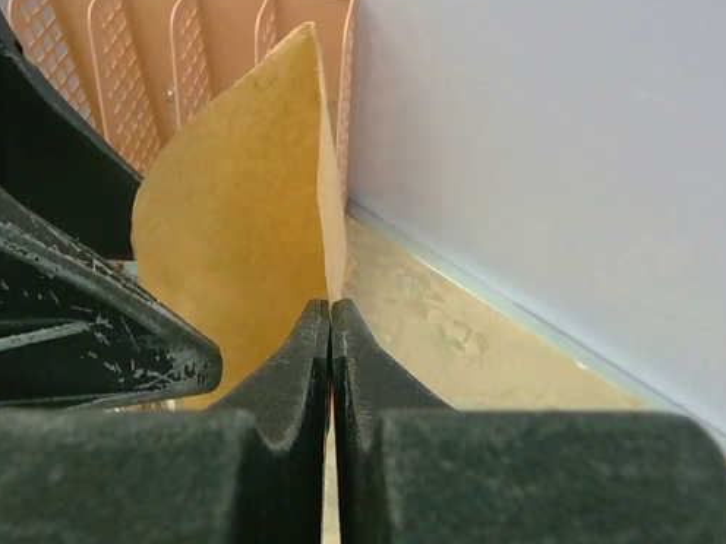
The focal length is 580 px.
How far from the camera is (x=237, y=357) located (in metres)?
0.157

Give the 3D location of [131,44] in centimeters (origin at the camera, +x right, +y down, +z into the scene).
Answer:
(-25.1, -24.6, 59.8)

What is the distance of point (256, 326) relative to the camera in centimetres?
15.5

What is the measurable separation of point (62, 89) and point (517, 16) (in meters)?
0.489

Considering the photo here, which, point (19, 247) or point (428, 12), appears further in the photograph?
point (428, 12)

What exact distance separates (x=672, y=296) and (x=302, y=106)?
50.8 centimetres

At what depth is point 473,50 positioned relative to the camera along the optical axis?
0.521m

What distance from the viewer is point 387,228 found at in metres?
0.731

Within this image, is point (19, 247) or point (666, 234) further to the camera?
point (666, 234)

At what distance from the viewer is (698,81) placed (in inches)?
16.55

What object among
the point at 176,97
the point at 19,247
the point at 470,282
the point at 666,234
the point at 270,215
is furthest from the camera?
the point at 470,282

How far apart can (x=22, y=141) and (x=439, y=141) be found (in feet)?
1.624

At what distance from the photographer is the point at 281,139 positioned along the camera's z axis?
0.142 metres

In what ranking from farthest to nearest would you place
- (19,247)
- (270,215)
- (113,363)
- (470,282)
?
(470,282) > (270,215) > (113,363) > (19,247)

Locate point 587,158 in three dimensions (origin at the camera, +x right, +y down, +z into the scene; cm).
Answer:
(19.9, -10.1, 51.4)

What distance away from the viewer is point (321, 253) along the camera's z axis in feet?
0.488

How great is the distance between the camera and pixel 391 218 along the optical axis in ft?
2.412

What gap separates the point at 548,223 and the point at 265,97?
1.615ft

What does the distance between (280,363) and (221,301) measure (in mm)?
63

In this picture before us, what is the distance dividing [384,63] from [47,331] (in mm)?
540

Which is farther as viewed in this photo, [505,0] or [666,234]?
[666,234]

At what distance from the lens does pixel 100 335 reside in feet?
0.398

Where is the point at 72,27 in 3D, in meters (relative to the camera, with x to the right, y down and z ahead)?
(-0.316, -0.266, 0.595)
